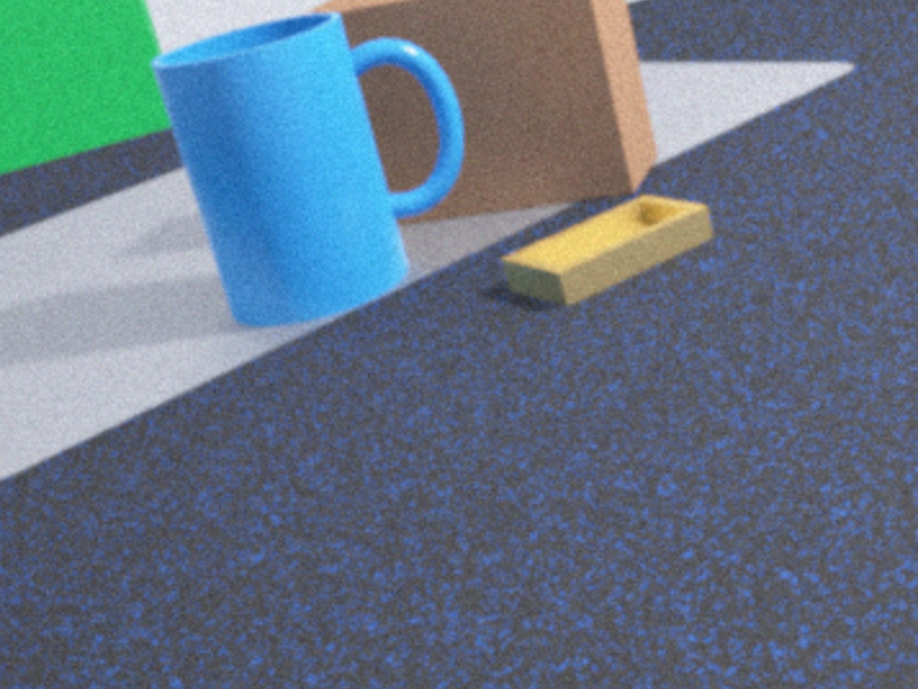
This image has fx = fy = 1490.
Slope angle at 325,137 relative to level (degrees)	90°
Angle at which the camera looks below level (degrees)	20°
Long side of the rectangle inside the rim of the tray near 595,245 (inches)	2.4 in
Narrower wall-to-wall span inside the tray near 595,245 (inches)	1.1 in
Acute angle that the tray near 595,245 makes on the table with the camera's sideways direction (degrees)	32°
